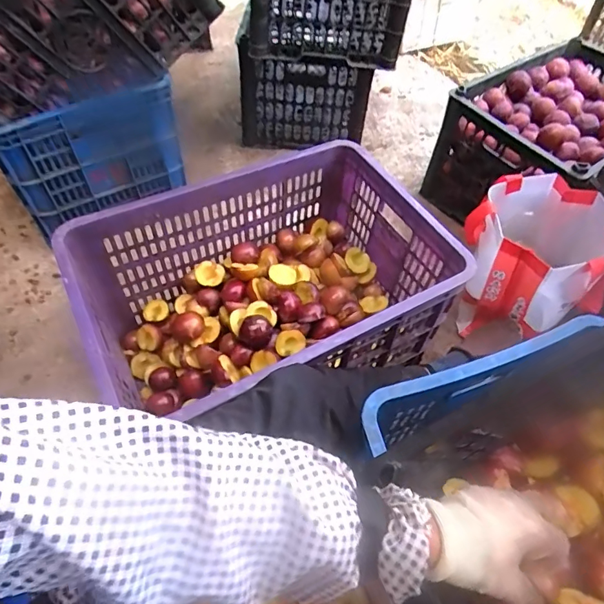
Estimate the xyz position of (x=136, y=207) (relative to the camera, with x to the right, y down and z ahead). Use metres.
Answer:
(-0.252, -0.144, 0.685)

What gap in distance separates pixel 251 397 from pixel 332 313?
33.2 centimetres

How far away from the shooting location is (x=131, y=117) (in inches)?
36.20

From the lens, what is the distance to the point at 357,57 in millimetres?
1032

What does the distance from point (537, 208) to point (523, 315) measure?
0.201 metres

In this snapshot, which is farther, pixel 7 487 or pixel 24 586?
pixel 24 586

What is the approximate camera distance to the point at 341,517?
1.047 feet

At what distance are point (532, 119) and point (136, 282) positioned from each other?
3.013ft

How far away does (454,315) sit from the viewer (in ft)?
3.096

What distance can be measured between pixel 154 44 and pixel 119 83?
11.2cm

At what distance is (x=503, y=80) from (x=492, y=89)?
0.057 m

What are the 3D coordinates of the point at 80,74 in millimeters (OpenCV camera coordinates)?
(-424, -437, 865)

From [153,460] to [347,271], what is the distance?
60.5 cm

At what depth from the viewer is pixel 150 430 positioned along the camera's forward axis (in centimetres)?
28.2

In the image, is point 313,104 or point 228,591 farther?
point 313,104

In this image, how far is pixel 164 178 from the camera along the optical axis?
3.320 ft

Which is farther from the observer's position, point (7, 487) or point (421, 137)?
point (421, 137)

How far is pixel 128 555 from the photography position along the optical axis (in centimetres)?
24.7

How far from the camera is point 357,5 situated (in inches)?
39.97

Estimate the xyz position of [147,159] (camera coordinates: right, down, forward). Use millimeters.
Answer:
(-329, -303, 959)

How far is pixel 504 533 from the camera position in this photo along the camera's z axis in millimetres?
363

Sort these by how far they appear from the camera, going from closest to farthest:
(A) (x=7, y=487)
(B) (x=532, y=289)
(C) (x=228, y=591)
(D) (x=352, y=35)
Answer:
(A) (x=7, y=487) → (C) (x=228, y=591) → (B) (x=532, y=289) → (D) (x=352, y=35)

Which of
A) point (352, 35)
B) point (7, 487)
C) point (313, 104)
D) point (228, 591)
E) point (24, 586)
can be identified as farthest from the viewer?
point (313, 104)
